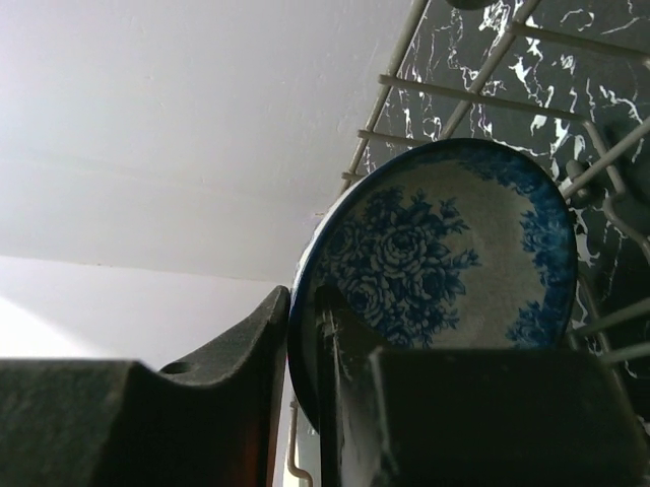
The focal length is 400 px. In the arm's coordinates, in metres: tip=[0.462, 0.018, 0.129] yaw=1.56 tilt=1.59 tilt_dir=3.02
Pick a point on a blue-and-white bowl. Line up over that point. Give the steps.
Blue-and-white bowl: pixel (448, 249)
Spot straight below the gripper: (415, 306)
Offset right in the image ~ 0.017 m
Offset up in the image ~ 0.017 m
Image right, in the arm's axes = (cos(yaw), sin(yaw)) = (cos(1.56), sin(1.56)) = (0.011, 1.000)
Image up, in the arm's axes = (-sin(yaw), cos(yaw)) = (-1.000, 0.011)
Move = offset right * image right + offset up * image up = 0.017 * (0.011, 1.000) + 0.017 * (-1.000, 0.011) = (-0.017, 0.017) m
Goal = tip + move = (0.462, 0.018) + (-0.017, 0.017) = (0.445, 0.035) m
Distance to move = sqrt((-0.017)**2 + 0.017**2) = 0.024 m
Lined up to begin with (within 0.02 m)? 0.024 >= 0.02, so no
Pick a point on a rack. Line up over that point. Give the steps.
Rack: pixel (581, 175)
Spot straight below the gripper: (415, 306)
Offset right in the image ~ 0.047 m
Offset up in the image ~ 0.045 m
Image right, in the arm's axes = (cos(yaw), sin(yaw)) = (cos(1.56), sin(1.56)) = (0.011, 1.000)
Image up, in the arm's axes = (-sin(yaw), cos(yaw)) = (-1.000, 0.011)
Move = offset right * image right + offset up * image up = 0.047 * (0.011, 1.000) + 0.045 * (-1.000, 0.011) = (-0.044, 0.047) m
Goal = tip + move = (0.462, 0.018) + (-0.044, 0.047) = (0.418, 0.065) m
Distance to move = sqrt((-0.044)**2 + 0.047**2) = 0.064 m
Lined up to begin with (within 0.02 m)? 0.064 >= 0.02, so no
